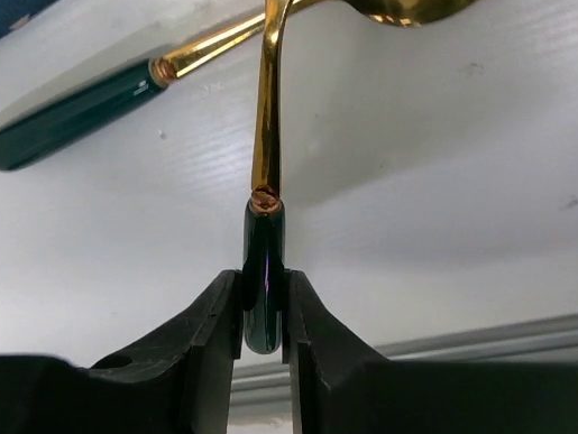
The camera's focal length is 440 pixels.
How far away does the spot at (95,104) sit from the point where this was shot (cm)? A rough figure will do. 14 centimetres
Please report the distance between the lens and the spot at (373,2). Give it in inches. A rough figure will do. 4 inches
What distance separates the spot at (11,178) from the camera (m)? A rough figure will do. 0.17 metres
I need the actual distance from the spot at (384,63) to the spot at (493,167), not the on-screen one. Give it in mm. 51 millimetres
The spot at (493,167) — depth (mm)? 143 millimetres
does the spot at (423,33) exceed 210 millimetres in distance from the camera no
